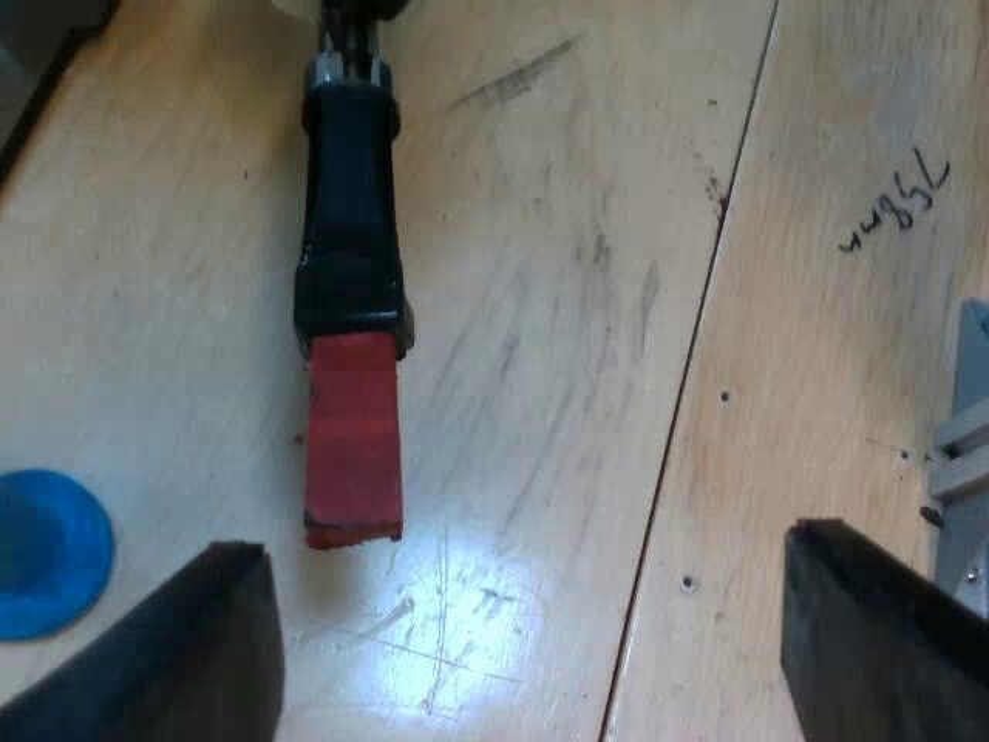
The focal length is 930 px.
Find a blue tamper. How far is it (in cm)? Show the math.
Pixel: (47, 554)
Edge pixels: (57, 472), (57, 633)
Apparent size = 633 - 472 = 161 px
Actual size: about 4.8 cm
Distance from the camera = focal length * actual size / apparent size = 930 * 4.8 / 161 = 27.7 cm
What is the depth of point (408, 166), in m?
0.357
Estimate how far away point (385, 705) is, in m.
0.291
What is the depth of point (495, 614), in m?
0.306
